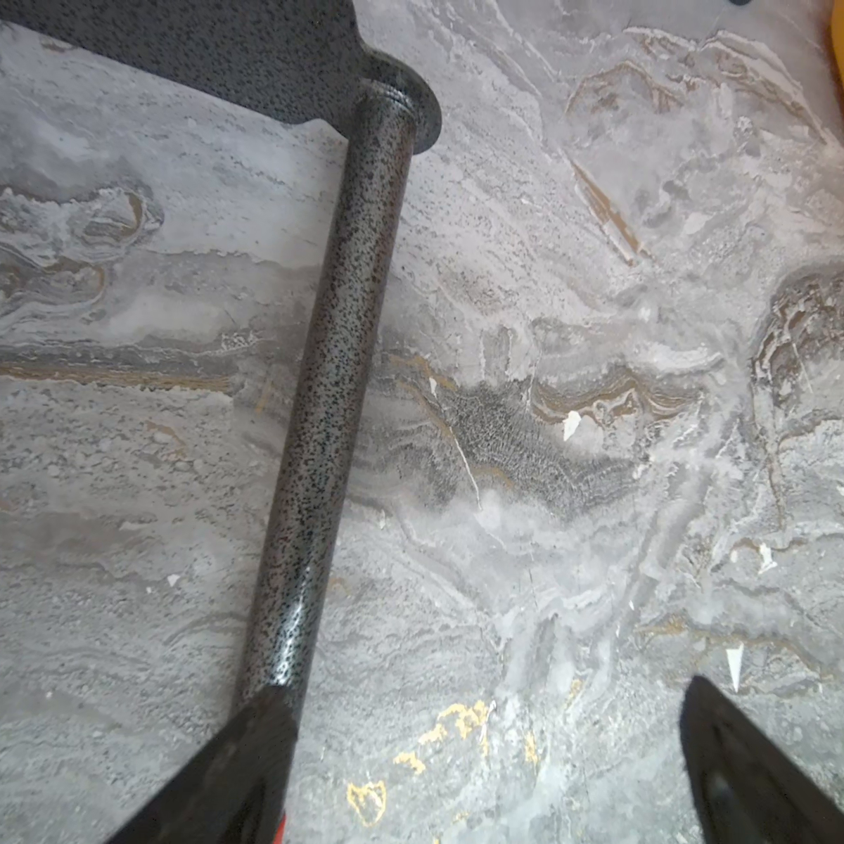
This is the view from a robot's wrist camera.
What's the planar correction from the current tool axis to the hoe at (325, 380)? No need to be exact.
left 5 centimeters, then up 3 centimeters
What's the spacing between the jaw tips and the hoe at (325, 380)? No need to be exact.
about 10 centimeters
